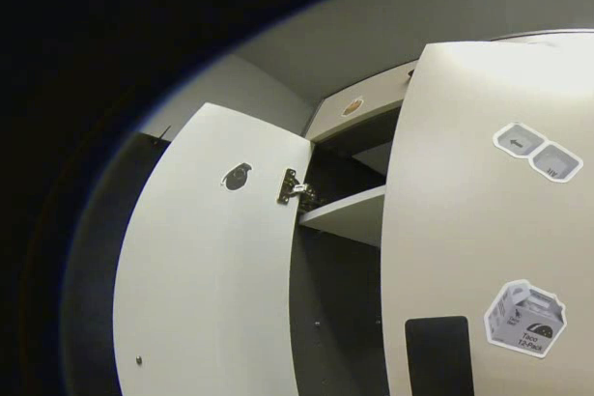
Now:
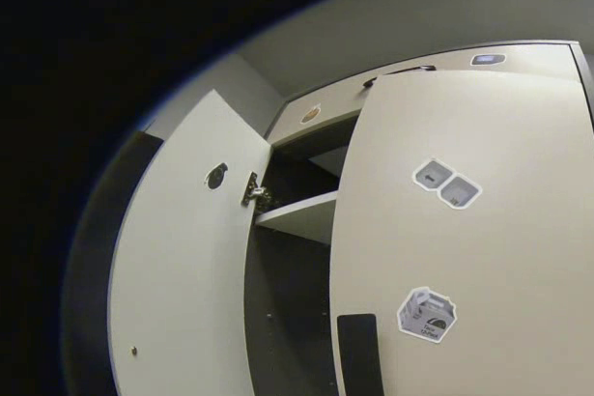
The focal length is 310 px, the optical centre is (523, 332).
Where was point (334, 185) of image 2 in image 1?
[381, 180]
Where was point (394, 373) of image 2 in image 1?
[481, 388]
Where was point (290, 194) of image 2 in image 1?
[335, 192]
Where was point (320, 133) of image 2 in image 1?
[365, 126]
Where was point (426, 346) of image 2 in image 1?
[523, 354]
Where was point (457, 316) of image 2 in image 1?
[565, 319]
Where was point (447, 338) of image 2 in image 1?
[553, 349]
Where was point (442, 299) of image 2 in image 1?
[547, 298]
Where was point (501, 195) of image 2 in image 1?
out of view
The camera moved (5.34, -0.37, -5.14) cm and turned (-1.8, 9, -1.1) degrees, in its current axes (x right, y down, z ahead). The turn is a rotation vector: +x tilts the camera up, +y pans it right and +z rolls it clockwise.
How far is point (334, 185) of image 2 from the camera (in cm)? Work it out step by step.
Same point in image 1: (381, 180)
Lens distortion: too large to triangulate
Depth by eye ≈ 50.9 cm
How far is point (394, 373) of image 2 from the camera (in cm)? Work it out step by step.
Same point in image 1: (481, 388)
Lens distortion: too large to triangulate
Depth by eye ≈ 27.2 cm
